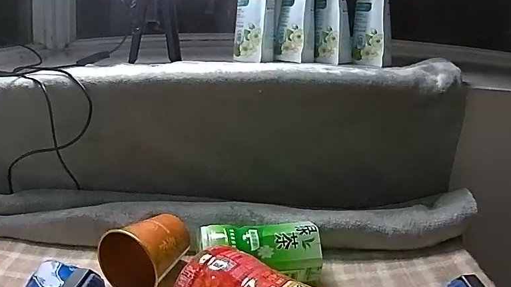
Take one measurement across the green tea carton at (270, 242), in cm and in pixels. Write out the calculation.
True span ≈ 11.7 cm
Endpoints: (205, 225), (322, 256)
Span in the image = √((322 - 205)² + (256 - 225)²) = 121 px
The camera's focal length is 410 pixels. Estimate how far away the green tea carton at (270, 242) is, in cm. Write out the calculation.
Depth = focal length · true span / span in the image = 410 · 11.7 / 121 = 39.6 cm
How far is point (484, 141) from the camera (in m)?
0.496
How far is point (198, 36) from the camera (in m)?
1.203
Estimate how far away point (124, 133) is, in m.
0.469
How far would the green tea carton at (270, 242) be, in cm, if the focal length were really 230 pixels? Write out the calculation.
Depth = focal length · true span / span in the image = 230 · 11.7 / 121 = 22.2 cm
